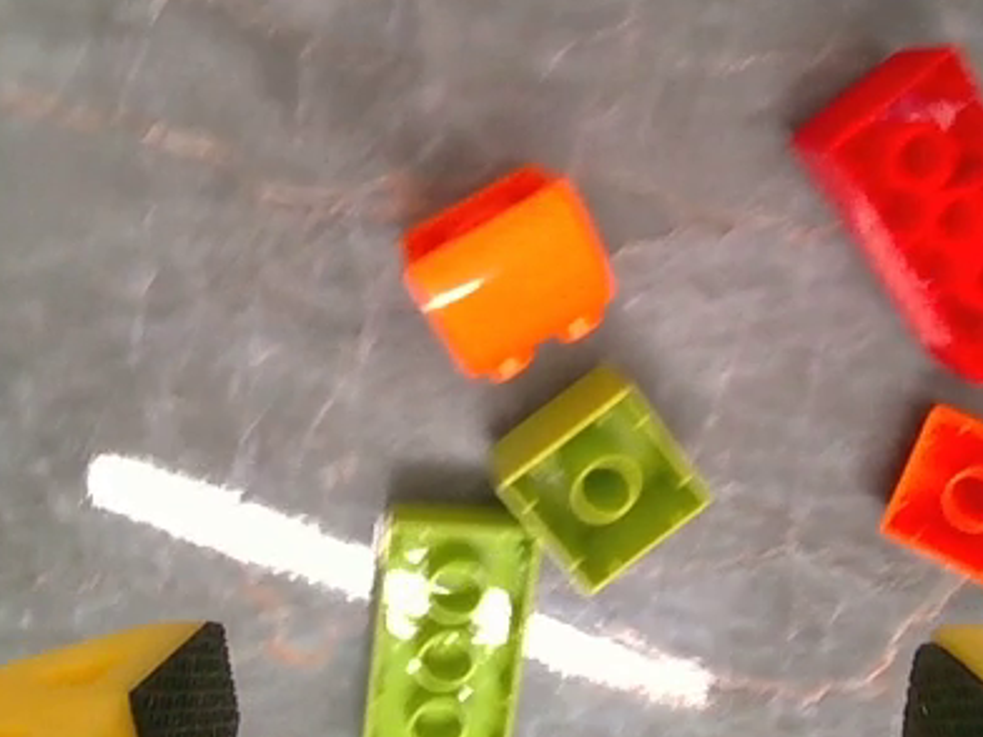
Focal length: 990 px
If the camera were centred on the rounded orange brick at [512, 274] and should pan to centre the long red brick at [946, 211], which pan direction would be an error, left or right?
left
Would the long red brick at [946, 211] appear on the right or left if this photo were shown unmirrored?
right
